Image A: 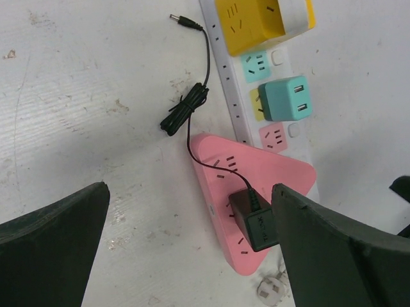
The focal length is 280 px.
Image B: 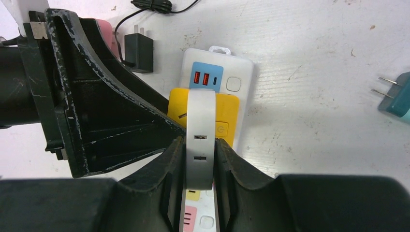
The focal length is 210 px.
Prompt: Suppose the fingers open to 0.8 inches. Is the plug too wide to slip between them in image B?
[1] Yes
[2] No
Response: [1] Yes

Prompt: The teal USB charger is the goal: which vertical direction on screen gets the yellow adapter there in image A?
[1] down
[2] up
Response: [1] down

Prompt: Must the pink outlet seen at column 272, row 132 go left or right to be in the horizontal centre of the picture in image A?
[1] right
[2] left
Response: [2] left

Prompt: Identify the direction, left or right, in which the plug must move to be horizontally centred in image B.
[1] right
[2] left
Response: [1] right

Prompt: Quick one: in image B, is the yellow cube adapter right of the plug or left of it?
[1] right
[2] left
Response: [1] right

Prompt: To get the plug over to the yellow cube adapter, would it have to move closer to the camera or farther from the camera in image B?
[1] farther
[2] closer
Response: [2] closer

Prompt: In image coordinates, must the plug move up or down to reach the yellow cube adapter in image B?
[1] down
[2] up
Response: [1] down

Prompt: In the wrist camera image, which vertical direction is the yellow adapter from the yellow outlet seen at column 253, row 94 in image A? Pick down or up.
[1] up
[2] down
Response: [1] up

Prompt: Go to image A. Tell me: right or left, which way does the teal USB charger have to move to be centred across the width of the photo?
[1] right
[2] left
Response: [2] left

